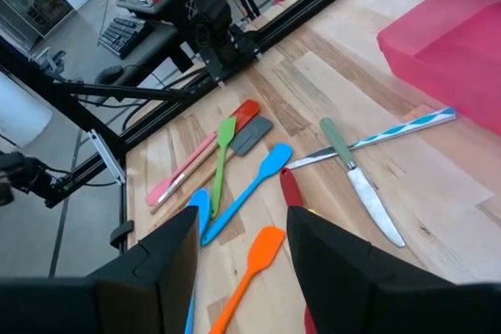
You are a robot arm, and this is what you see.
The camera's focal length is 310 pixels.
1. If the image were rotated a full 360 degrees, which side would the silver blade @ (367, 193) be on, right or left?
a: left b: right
b
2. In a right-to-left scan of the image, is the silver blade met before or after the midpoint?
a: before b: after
a
